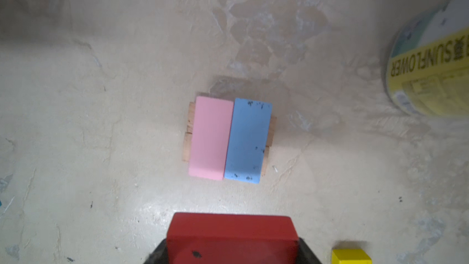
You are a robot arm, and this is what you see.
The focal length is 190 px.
Q: With image rows numbered from the top starting at zero, is the row number of the light blue block near (247, 140) larger than that of the red block near (232, 249)?
A: no
Q: At a constant speed, which of the red block near (232, 249) or the light blue block near (247, 140) would the camera reach later if heading straight for it?
A: the light blue block
Q: Suppose a lens blur is added that grows stronger with distance from the camera. Which of the red block near (232, 249) or the light blue block near (247, 140) would be less blurred?
A: the red block
Q: After a quarter turn clockwise of the image, which of the pink block near (210, 137) or the red block near (232, 249) lies closer to the left edge?
A: the red block
